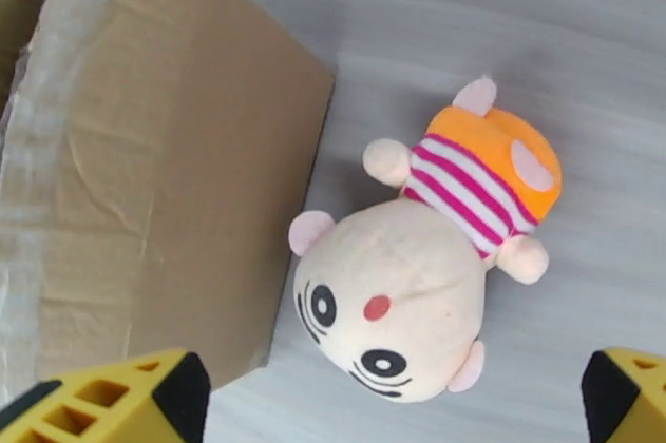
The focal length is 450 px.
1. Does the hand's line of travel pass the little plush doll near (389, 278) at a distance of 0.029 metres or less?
No
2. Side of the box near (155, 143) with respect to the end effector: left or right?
left
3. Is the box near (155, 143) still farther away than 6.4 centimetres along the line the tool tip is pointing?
Yes
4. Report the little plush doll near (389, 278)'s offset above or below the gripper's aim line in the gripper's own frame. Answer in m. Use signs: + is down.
0.05
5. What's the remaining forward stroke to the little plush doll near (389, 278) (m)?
0.10
